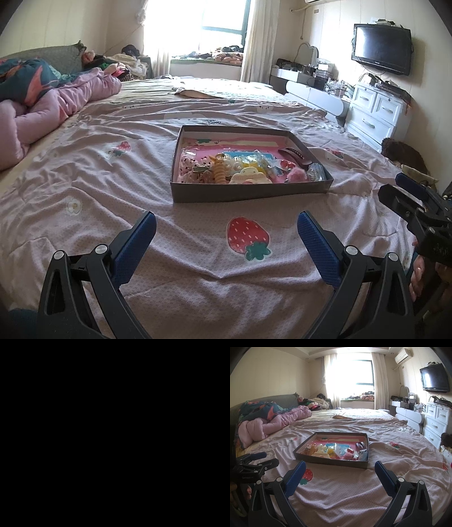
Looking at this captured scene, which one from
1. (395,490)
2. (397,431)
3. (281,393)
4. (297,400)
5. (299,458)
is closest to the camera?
(395,490)

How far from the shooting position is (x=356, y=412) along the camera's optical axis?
1.32 m

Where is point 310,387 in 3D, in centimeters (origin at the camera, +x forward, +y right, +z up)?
(277.1, -114.1, 198.8)

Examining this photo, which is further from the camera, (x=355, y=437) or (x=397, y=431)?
(x=397, y=431)

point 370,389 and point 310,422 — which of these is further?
point 370,389

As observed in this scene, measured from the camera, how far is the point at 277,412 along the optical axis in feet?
2.64

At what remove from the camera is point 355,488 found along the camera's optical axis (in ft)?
0.64

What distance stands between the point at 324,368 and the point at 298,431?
3.07 m

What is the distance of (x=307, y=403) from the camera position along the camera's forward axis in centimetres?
205.8

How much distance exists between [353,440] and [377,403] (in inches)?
101.73

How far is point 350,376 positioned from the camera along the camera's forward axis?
2.69 metres

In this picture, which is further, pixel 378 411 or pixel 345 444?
pixel 378 411

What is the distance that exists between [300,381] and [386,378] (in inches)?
115.86

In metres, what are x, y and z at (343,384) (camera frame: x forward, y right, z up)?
(2.886, 0.136, 2.096)

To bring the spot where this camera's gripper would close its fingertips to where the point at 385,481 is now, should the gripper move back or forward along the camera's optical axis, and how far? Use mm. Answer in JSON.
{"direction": "back", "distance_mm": 54}

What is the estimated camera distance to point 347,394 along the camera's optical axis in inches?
117.67

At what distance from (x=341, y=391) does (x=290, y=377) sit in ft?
6.34

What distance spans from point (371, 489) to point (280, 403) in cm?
220.8

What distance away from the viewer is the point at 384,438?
1.402 feet

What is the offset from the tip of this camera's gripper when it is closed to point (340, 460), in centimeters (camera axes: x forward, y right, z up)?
(13.9, -0.2, -3.7)

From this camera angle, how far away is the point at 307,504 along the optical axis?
0.14 m

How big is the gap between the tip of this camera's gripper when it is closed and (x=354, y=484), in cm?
12.6

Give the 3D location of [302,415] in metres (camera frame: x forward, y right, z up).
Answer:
(1.212, -0.591, 0.357)

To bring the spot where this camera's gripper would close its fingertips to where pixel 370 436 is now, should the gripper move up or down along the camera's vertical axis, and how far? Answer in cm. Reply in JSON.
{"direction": "up", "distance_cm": 4.7}

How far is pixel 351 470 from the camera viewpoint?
10.23 inches

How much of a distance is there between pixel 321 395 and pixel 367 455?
9.875 ft

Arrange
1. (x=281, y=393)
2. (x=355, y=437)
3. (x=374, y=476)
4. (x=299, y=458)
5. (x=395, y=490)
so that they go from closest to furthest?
(x=395, y=490)
(x=374, y=476)
(x=299, y=458)
(x=355, y=437)
(x=281, y=393)
